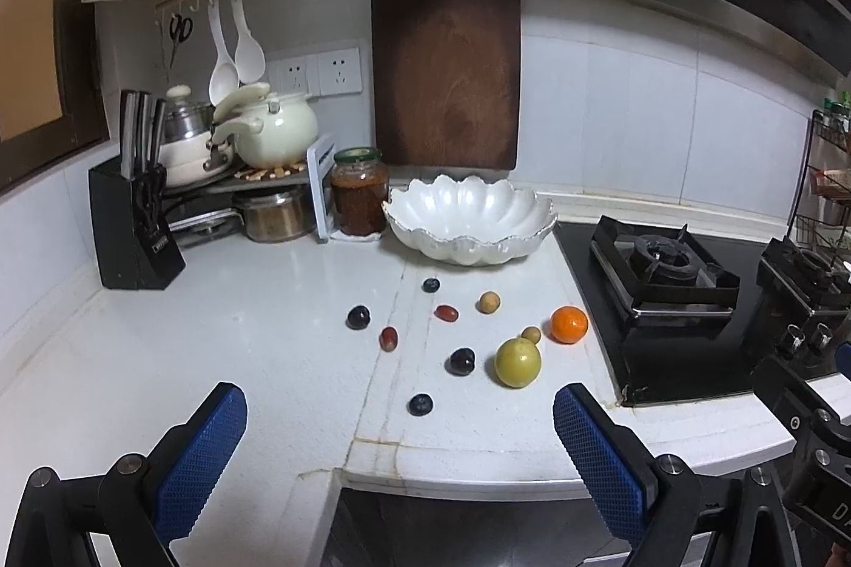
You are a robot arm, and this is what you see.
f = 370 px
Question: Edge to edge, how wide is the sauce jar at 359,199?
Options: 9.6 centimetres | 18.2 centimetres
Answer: 9.6 centimetres

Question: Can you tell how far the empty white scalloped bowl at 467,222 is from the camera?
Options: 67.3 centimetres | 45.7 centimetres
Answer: 67.3 centimetres

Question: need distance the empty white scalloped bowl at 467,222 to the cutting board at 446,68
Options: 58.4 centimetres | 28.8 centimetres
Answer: 28.8 centimetres

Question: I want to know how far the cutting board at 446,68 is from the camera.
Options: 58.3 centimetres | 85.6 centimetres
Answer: 58.3 centimetres

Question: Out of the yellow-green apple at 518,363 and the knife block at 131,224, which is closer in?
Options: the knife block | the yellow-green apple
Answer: the yellow-green apple

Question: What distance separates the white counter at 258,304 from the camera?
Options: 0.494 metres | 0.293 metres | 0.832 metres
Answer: 0.494 metres

